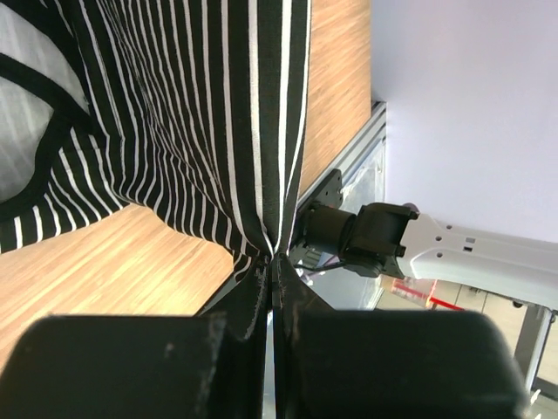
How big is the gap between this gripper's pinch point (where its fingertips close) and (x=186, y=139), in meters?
0.06

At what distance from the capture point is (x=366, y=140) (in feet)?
2.01

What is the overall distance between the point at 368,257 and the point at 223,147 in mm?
319

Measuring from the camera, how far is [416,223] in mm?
390

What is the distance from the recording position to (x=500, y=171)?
611 millimetres

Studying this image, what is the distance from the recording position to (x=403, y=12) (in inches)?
21.17

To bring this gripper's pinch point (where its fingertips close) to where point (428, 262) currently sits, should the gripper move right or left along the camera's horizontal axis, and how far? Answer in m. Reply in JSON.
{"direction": "right", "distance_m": 0.160}

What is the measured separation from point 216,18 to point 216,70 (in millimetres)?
14

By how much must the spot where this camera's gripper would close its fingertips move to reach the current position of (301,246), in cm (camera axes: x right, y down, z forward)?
(3.3, 3.0, 32.3)

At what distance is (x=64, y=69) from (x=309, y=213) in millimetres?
330

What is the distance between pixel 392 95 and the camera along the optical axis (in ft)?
2.09

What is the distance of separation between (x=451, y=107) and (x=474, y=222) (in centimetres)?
25.5

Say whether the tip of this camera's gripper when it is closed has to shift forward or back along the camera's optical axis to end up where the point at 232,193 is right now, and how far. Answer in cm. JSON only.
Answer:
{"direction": "back", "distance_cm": 2.2}

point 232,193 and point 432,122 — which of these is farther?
point 432,122

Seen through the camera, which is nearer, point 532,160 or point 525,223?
point 532,160

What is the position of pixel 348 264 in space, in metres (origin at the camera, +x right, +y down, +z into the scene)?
(0.084, 0.064, 0.419)

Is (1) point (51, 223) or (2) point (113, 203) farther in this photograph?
(2) point (113, 203)

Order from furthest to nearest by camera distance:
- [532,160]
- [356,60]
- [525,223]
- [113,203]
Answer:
[525,223], [532,160], [356,60], [113,203]

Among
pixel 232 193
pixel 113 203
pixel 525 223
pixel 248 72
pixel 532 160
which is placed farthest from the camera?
pixel 525 223

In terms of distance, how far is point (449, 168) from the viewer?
26.20 inches

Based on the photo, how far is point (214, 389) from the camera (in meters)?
0.03

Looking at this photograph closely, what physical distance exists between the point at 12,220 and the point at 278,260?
0.521 ft

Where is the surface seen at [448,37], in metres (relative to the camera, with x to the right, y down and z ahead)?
(0.263, -0.270, 0.527)

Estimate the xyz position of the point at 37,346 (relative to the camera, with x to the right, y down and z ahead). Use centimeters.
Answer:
(-2.3, 1.3, 3.2)

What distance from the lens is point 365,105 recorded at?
22.59 inches

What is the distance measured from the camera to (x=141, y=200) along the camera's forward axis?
215 mm

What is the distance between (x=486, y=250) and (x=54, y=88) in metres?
0.38
